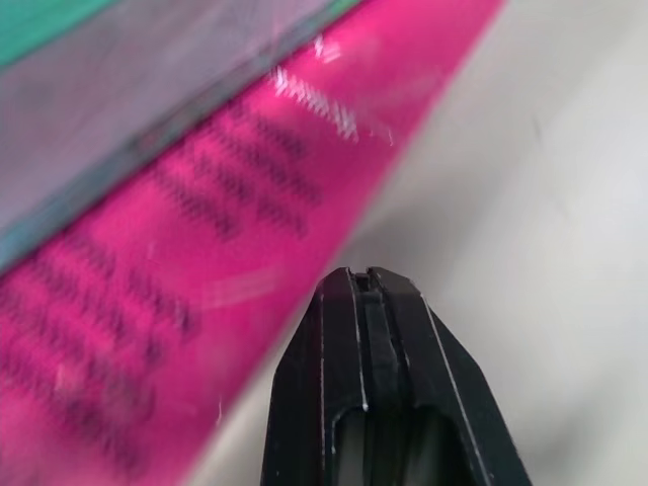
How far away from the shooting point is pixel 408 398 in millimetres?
59

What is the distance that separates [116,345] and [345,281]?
0.06 m

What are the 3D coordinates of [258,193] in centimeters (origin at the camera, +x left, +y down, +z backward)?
(1.6, -1.3, -10.8)

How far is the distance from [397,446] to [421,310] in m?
0.02

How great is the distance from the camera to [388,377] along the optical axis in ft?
0.20

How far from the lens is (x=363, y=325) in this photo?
6.9cm

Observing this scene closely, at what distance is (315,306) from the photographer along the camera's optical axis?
0.243 ft

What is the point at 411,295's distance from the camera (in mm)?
75

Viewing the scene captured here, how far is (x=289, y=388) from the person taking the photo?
0.201ft

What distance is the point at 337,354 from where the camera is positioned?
64 millimetres

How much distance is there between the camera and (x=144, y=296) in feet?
0.32

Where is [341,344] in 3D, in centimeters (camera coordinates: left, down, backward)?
(-0.4, 1.7, -6.5)

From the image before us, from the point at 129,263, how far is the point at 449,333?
3.03 inches

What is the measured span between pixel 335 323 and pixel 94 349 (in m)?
0.06

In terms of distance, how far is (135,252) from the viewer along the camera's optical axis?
0.329 ft

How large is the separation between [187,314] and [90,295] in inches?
0.96

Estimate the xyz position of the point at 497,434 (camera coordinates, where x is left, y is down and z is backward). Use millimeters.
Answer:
(-25, 27, -55)
